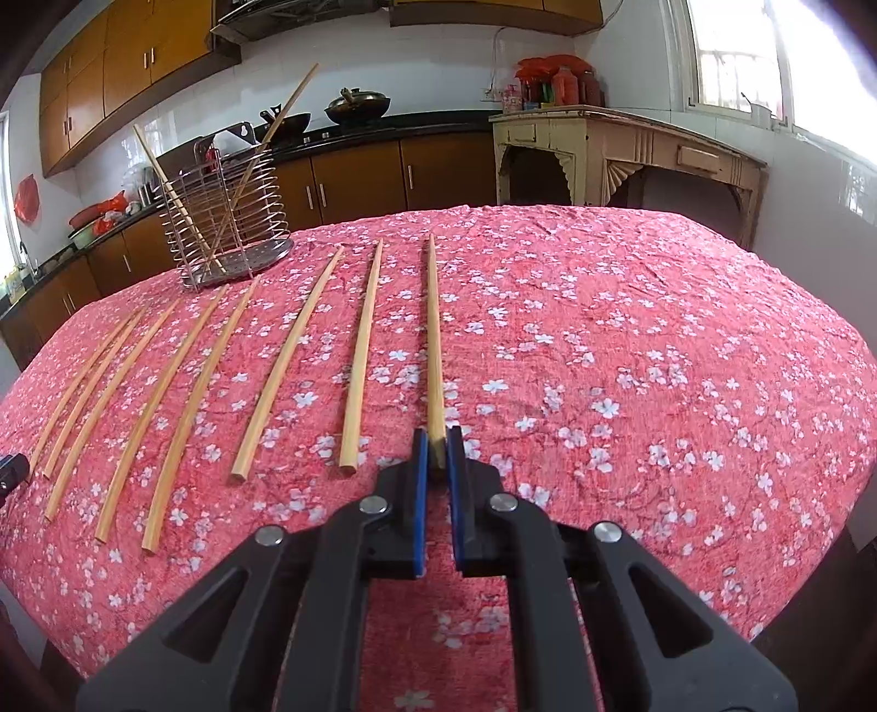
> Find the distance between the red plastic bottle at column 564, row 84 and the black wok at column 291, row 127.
134.1 cm
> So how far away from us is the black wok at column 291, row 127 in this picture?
118.5 cm
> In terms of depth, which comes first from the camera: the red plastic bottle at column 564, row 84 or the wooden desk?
the wooden desk
